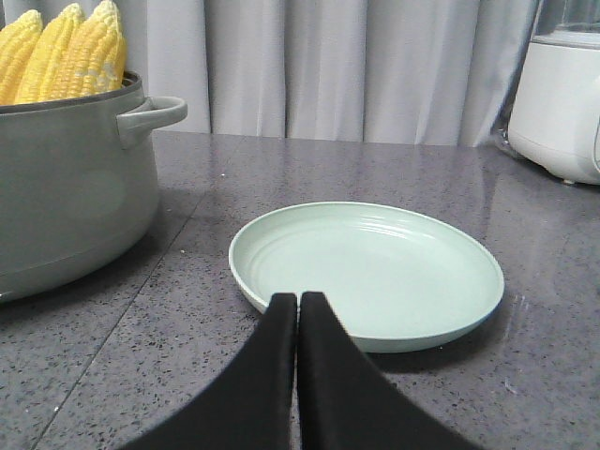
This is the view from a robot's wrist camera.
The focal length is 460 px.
Q1. Locate the green plate and estimate the distance from the camera (centimetres). Answer "NOT_FOUND" if you can't see it.
A1. (376, 273), 36.4 cm

Q2. What's the depth of pixel (265, 140) in this frame (centimetres)? Digits only.
A2. 75.7

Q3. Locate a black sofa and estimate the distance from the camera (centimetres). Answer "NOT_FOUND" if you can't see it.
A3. NOT_FOUND

Q4. How far does pixel (180, 421) sit from pixel (251, 369) (centimetres)? Digits only.
A4. 1.8

Q5. Do you see a white appliance anywhere? Yes or no?
A5. Yes

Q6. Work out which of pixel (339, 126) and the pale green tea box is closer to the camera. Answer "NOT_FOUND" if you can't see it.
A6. NOT_FOUND

